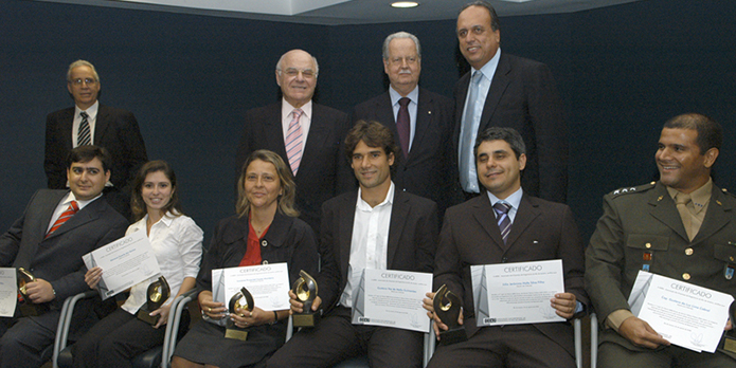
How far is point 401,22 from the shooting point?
253 inches

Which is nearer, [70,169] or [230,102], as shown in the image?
[70,169]

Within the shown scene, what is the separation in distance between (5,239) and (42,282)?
2.06 ft

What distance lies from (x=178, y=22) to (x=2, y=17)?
1.48 metres

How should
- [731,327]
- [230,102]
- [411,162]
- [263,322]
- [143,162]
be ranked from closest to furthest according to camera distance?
1. [731,327]
2. [263,322]
3. [411,162]
4. [143,162]
5. [230,102]

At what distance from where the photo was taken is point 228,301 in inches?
128

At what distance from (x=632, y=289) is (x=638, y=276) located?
73 mm

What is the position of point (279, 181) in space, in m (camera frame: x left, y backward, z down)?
(0.52, -3.66, -0.02)

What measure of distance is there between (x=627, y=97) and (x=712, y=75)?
0.77 metres

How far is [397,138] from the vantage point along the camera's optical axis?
408 cm

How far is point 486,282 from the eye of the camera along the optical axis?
299 centimetres

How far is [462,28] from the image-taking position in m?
3.85

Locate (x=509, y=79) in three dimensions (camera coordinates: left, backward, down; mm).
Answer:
(-857, -3793, -630)

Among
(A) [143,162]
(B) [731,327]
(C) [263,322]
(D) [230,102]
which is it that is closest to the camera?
(B) [731,327]

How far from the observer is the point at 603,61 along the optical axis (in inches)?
228

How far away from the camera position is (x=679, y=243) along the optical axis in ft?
9.94

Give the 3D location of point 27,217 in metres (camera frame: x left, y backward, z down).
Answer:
(2.23, -4.11, 0.22)

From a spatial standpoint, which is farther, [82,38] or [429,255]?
[82,38]

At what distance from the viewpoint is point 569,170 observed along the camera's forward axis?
6164mm

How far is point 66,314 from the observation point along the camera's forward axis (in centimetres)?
350

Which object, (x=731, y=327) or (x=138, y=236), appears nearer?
(x=731, y=327)

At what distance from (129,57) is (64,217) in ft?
7.55

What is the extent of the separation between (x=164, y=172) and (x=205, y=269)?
76 centimetres
